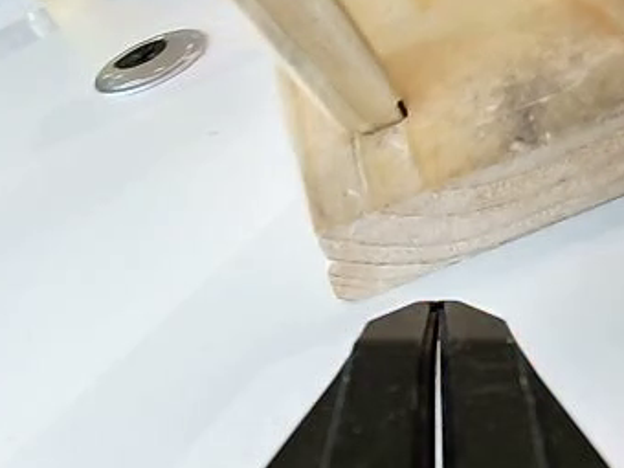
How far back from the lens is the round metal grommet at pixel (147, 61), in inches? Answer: 12.2 inches
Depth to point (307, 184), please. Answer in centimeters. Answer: 14.3 centimeters
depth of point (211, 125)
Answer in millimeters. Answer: 238 millimeters
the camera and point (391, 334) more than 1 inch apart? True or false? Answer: true
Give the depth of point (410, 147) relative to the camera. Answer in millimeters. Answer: 138 millimeters
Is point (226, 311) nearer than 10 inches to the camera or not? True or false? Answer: true
